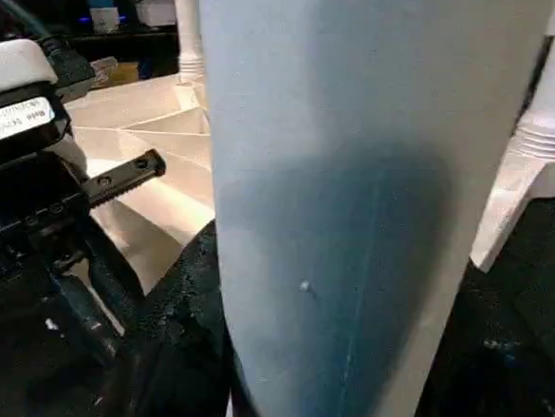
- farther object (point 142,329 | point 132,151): point 132,151
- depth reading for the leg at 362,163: 4 cm
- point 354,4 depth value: 4 cm
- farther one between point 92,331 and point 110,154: point 110,154
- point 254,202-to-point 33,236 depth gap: 10 cm
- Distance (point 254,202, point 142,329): 3 cm
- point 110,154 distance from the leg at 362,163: 42 cm
